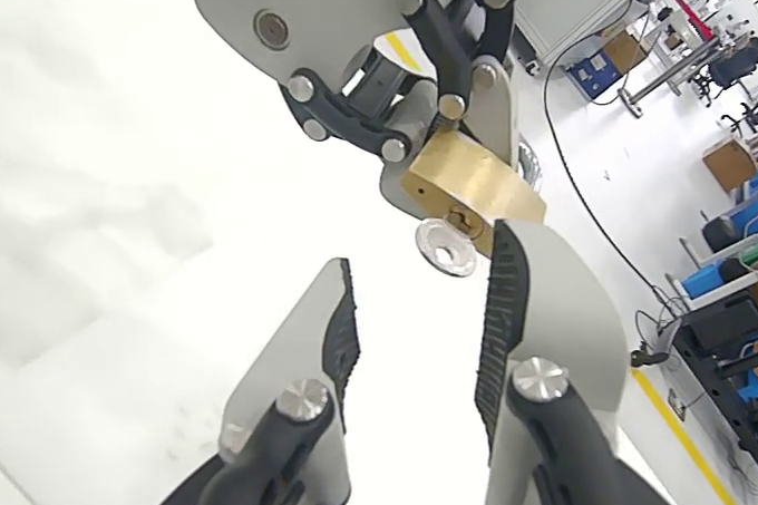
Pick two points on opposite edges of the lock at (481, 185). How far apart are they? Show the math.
Real span ≈ 2.4 cm
Edge pixels: (453, 224), (501, 159)
Span in pixels = √((501 − 453)² + (224 − 159)²) = 81 px
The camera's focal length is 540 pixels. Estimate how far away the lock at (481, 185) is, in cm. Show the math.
Distance from the camera = focal length × real span / span in pixels = 540 × 2.4 / 81 = 16.0 cm
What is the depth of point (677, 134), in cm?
520.8
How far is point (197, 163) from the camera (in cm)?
38.0
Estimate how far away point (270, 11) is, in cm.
14.8
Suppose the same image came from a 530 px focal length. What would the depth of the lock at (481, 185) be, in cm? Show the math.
Distance from the camera = focal length × real span / span in pixels = 530 × 2.4 / 81 = 15.7 cm
